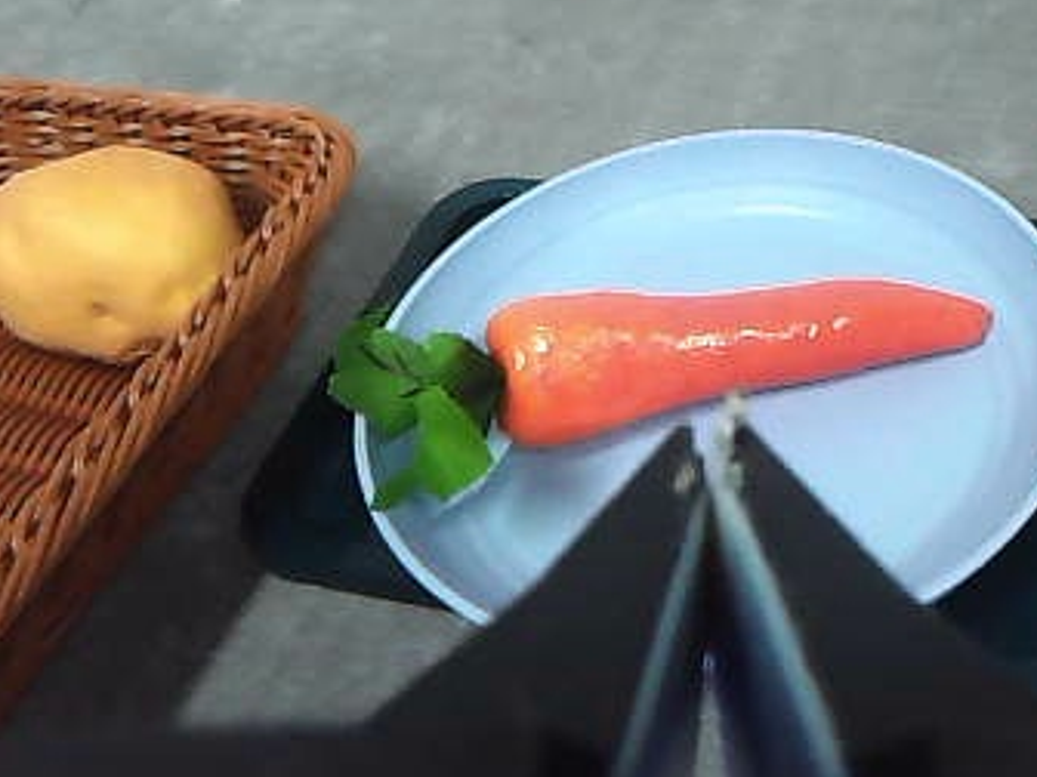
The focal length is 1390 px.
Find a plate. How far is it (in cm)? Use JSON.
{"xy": [933, 448], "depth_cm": 36.9}
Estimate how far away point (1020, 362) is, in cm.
38.3
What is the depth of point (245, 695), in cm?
35.3
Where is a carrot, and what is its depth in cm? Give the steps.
Pixel: (732, 349)
Opposite edges: (503, 377), (975, 299)
Size in pixels = sqrt((975 - 503)**2 + (377 - 299)**2) = 478 px
True size ~ 13.3 cm
Distance from the camera = focal length * true size / size in pixels = 1390 * 13.3 / 478 = 38.7 cm
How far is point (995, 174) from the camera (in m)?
0.466
